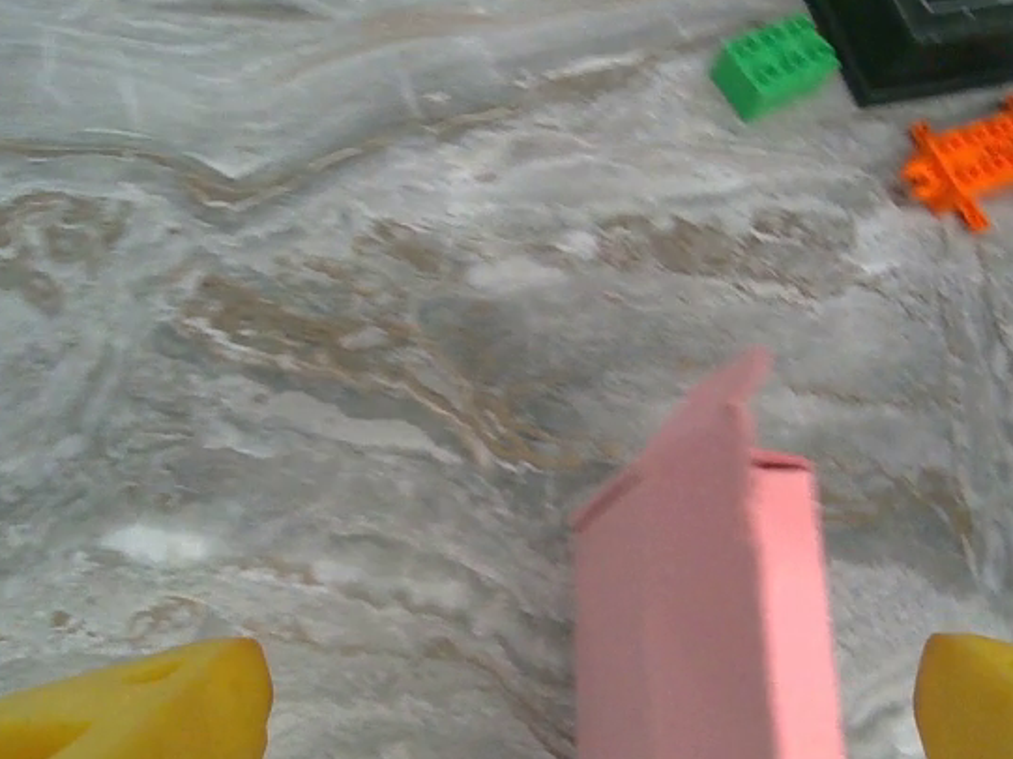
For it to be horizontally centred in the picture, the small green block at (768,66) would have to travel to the left.
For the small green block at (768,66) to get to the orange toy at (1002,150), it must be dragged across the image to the right.
